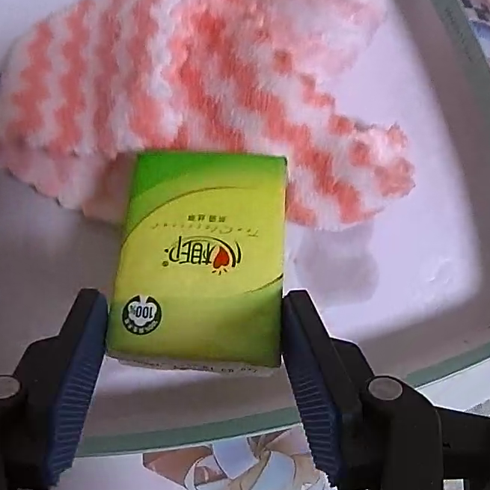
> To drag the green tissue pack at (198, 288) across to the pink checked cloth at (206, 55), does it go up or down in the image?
up
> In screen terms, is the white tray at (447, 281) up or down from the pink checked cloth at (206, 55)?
down
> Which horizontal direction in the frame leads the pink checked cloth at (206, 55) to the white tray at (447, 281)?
right
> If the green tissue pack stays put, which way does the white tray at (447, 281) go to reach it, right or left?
left
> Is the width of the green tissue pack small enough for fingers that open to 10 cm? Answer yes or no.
Yes
